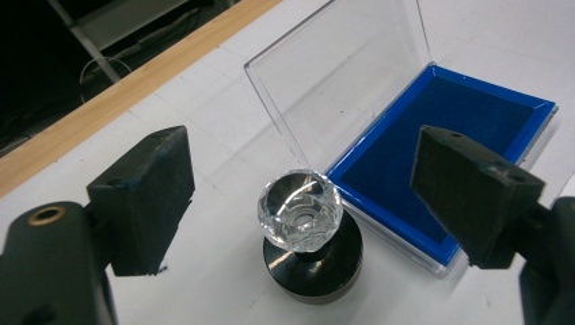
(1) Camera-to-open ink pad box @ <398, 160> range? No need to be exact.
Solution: approximately 7 inches
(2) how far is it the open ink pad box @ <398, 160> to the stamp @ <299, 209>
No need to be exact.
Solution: approximately 4 inches
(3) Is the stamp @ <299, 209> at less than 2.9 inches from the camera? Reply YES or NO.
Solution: NO
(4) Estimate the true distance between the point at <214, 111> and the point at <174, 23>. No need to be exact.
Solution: approximately 71 inches
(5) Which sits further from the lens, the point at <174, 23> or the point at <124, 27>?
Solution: the point at <174, 23>
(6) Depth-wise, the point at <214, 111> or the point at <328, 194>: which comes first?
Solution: the point at <328, 194>
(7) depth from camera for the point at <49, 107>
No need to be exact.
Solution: approximately 54 inches
